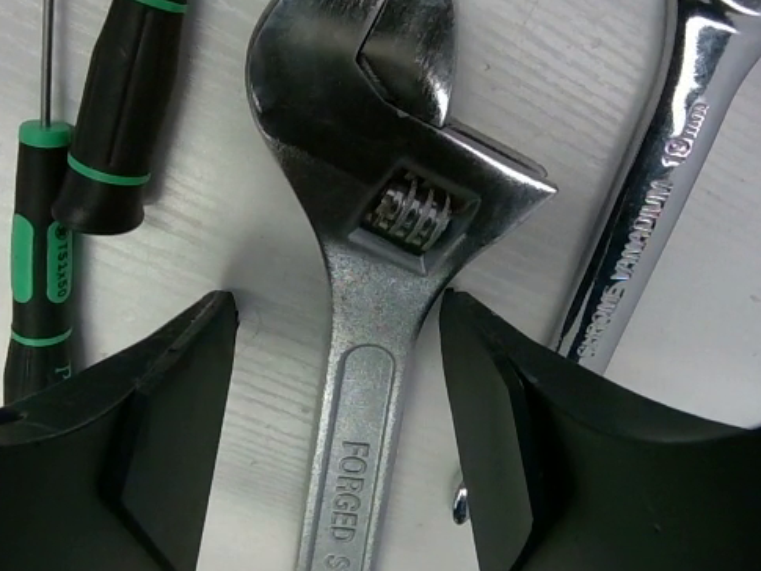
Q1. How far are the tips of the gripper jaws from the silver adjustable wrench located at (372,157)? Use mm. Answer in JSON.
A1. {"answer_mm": 44}

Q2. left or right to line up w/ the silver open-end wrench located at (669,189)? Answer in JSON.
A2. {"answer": "right"}

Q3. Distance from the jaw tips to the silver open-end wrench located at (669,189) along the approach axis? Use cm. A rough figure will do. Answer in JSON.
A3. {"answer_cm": 1}

